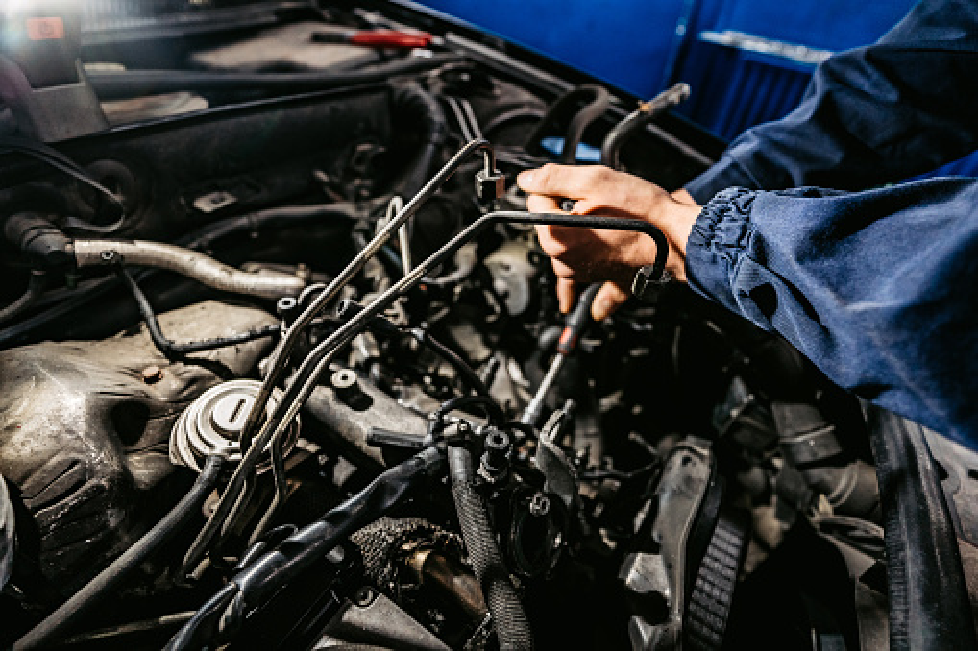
depth of the coolant hose seen at (187, 265)
Report lengths in cm.
49.3
depth of the spot at pixel (489, 289)
Report lengths in cm.
65.8
depth of the spot at pixel (216, 169)
Report lengths in cm.
58.2
depth of the spot at pixel (354, 465)
Report lengths in cm.
45.4
depth of the spot at pixel (955, 313)
Report lengths in cm.
28.8
how far is it the coolant hose seen at (187, 265) to the spot at pixel (216, 169)
Report lengths in cm.
13.7
how far is it the spot at pixel (489, 289) to the spot at pixel (955, 313)
Report lengths in cm.
43.4
